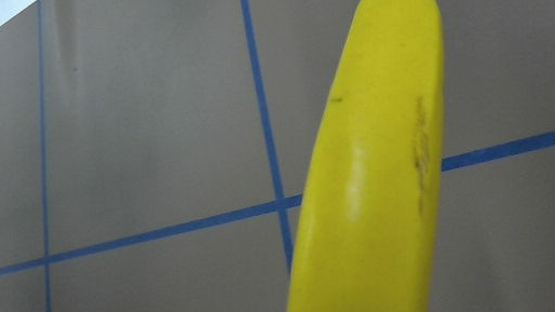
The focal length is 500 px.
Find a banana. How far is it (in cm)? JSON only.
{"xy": [369, 209], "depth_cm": 13.5}
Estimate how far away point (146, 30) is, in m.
0.622
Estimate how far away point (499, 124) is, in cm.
37.2
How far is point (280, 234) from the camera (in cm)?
46.5
